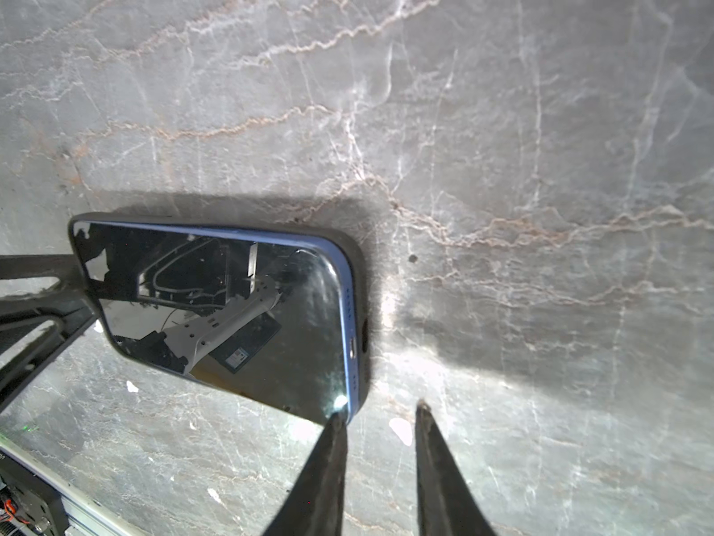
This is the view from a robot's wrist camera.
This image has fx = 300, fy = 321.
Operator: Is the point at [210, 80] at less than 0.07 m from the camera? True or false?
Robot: false
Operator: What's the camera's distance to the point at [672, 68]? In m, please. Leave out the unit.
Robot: 0.062
